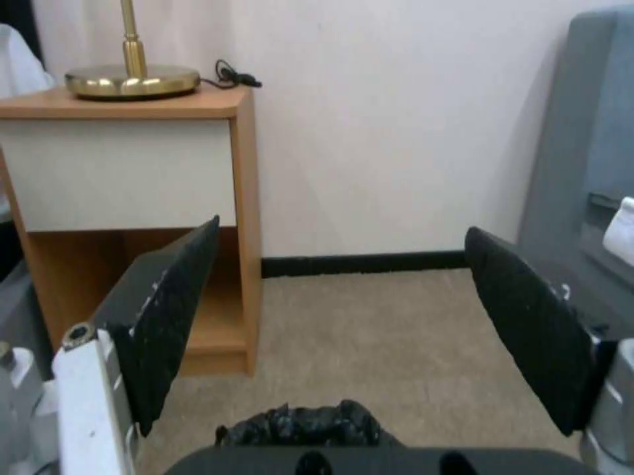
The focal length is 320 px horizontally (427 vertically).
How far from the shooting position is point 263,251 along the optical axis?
97.3cm

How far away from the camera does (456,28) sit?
829mm

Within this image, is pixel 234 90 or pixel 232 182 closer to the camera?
pixel 232 182

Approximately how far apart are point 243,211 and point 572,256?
2.635 ft

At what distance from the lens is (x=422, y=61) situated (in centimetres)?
84.8

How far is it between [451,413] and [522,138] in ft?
2.14

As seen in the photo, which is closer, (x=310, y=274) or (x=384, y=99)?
(x=384, y=99)

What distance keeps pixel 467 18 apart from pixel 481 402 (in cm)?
70.1

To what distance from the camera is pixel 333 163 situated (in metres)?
0.91

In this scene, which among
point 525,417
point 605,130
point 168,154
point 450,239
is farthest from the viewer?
point 450,239

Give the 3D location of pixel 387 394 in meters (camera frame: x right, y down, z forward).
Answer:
(0.150, 0.250, 0.679)

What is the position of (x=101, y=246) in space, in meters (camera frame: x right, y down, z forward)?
(-0.508, 0.017, 0.754)

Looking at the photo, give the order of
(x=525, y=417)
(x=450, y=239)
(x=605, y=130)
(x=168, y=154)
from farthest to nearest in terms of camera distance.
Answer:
1. (x=450, y=239)
2. (x=605, y=130)
3. (x=525, y=417)
4. (x=168, y=154)

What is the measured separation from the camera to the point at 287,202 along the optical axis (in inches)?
36.75

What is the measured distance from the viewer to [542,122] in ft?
3.03

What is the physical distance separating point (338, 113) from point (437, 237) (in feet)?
1.41

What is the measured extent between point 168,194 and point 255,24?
42.3cm

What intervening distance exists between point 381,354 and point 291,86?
0.56m

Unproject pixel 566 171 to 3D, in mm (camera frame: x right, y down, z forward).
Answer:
(653, -128, 833)

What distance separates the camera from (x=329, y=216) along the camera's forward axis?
3.138 ft

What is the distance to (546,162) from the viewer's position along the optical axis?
0.90 m

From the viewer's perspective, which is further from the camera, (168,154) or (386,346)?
(386,346)

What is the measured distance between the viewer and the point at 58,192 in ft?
1.77
